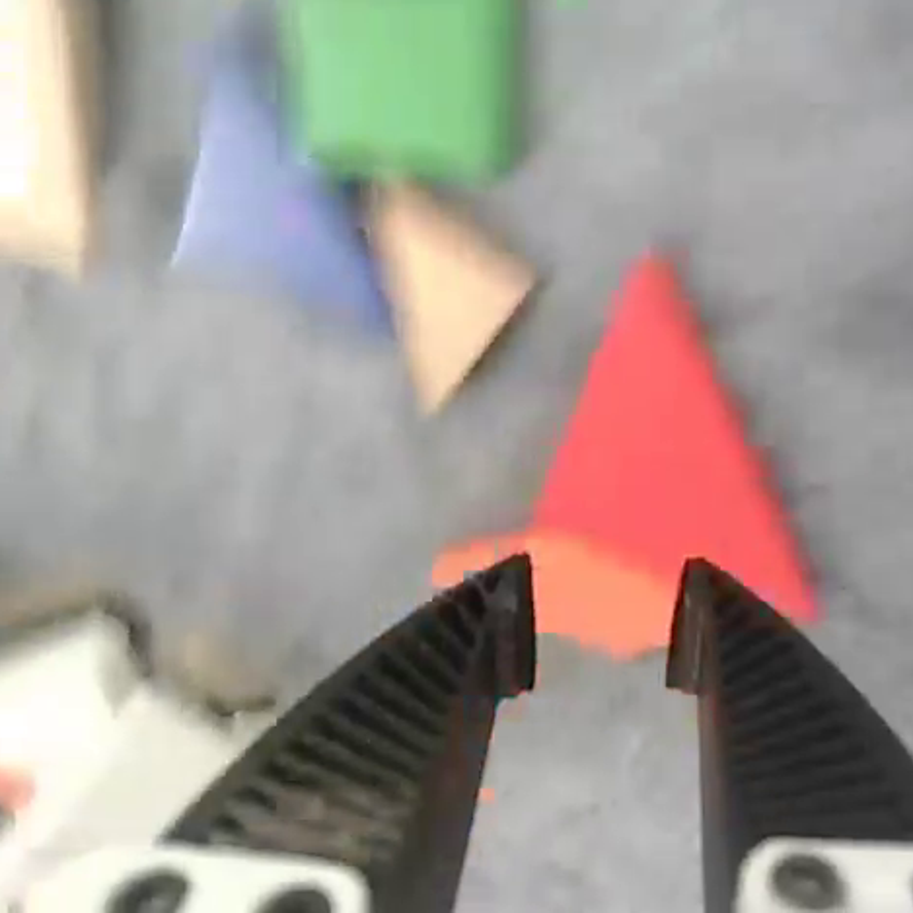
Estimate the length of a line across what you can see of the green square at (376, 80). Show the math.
True span ≈ 4.0 cm
Opposite edges: (291, 80), (516, 80)
Apparent span = 516 - 291 = 225 px
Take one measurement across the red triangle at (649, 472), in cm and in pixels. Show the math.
True span ≈ 5.2 cm
Opposite edges: (533, 524), (741, 431)
Apparent span = √((741 - 533)² + (524 - 431)²) = 228 px
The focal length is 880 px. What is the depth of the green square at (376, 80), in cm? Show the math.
Depth = focal length × true span / apparent span = 880 × 4.0 / 225 = 15.6 cm
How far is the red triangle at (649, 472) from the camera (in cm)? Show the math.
Depth = focal length × true span / apparent span = 880 × 5.2 / 228 = 20.1 cm
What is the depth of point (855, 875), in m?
0.074
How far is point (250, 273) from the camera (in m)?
0.173
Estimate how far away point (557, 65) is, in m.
0.156
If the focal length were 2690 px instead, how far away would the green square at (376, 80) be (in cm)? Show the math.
Depth = focal length × true span / apparent span = 2690 × 4.0 / 225 = 47.8 cm
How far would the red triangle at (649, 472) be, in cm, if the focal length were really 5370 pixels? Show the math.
Depth = focal length × true span / apparent span = 5370 × 5.2 / 228 = 122.5 cm
